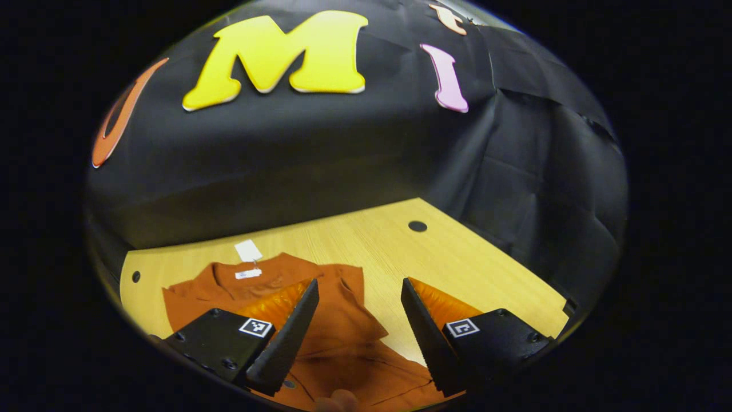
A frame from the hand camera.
Prompt: Which object lies further away from the lens, the spot at pixel x=434, y=325 or the white tag seen at x=247, y=250?
(A) the spot at pixel x=434, y=325
(B) the white tag seen at x=247, y=250
Response: (B) the white tag seen at x=247, y=250

Prompt: How much depth separates the spot at pixel x=269, y=214 from the spot at pixel x=452, y=162?
(A) 181 millimeters
(B) 322 millimeters
Response: (A) 181 millimeters

Prompt: Can you tell me whether the rust-orange garment seen at x=337, y=332 or the spot at pixel x=481, y=269 is closer to the camera?
(A) the rust-orange garment seen at x=337, y=332
(B) the spot at pixel x=481, y=269
Response: (A) the rust-orange garment seen at x=337, y=332

Prompt: What's the as-the-crow-flies distance from the rust-orange garment seen at x=337, y=332 to the wooden table seen at x=457, y=263?
(A) 861 millimeters
(B) 328 millimeters
(C) 531 millimeters
Response: (B) 328 millimeters

